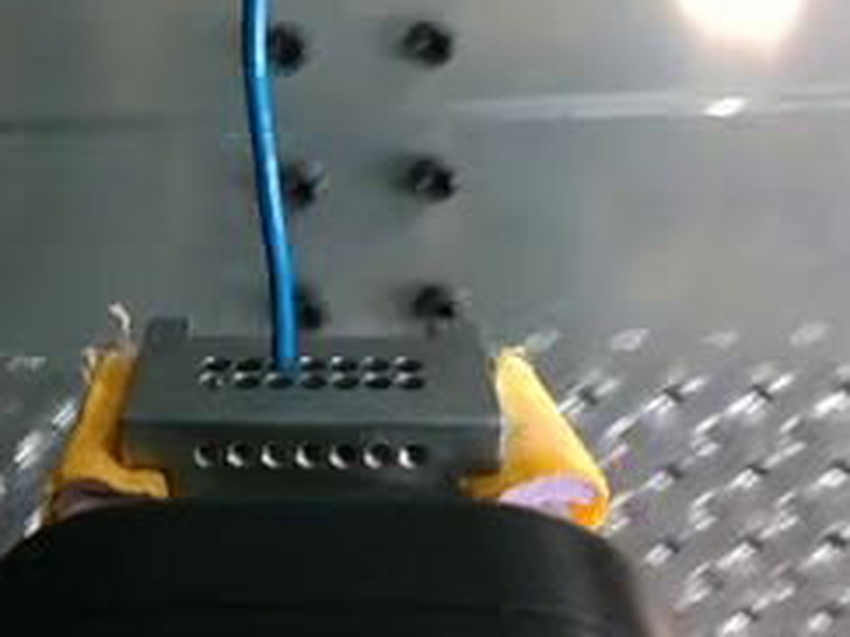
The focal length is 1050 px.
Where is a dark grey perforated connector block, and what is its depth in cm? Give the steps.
Location: (379, 421)
Endpoints: (127, 407), (498, 407)
Size in pixels = 498 - 127 = 371 px
Real size ~ 4.0 cm
Distance = focal length * real size / size in pixels = 1050 * 4.0 / 371 = 11.3 cm
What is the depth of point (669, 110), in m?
0.225
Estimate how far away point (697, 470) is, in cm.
25.0
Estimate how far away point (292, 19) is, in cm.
22.2
